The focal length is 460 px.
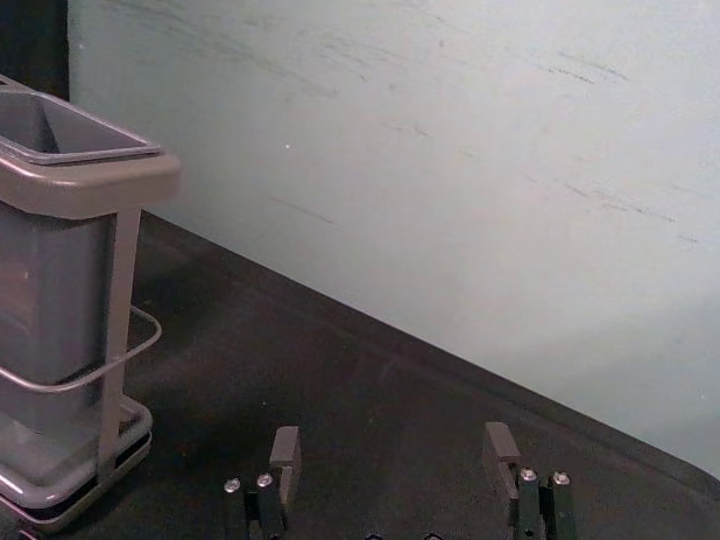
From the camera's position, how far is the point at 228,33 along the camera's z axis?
0.71m

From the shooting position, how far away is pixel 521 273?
69.8 centimetres

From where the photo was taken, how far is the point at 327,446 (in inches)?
11.58

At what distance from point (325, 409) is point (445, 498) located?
0.10m

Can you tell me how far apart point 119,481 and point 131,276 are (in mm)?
125

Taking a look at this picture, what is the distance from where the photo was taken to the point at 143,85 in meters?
0.79

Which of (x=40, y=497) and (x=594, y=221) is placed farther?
(x=594, y=221)

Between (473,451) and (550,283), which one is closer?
(473,451)

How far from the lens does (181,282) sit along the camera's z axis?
0.41 metres

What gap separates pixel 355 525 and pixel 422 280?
529 mm

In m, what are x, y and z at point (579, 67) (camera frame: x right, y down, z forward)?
(0.279, -0.258, 0.578)

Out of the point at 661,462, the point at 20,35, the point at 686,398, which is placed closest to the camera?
the point at 661,462

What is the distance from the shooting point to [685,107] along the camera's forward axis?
0.56 meters

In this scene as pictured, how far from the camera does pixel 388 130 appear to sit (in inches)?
27.03

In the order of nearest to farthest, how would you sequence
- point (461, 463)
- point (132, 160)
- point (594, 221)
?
point (132, 160), point (461, 463), point (594, 221)

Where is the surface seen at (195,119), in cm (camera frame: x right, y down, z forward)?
(-28.1, -25.6, 78.0)

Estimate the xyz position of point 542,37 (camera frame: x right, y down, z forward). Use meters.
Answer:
(0.233, -0.296, 0.581)

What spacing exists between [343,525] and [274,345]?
6.06 inches

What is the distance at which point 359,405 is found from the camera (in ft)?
1.10

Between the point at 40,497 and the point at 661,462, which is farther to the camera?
the point at 661,462

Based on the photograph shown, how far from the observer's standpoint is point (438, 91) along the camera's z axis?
0.65 m

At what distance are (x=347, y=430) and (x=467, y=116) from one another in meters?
0.49

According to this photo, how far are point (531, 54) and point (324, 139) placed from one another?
317mm
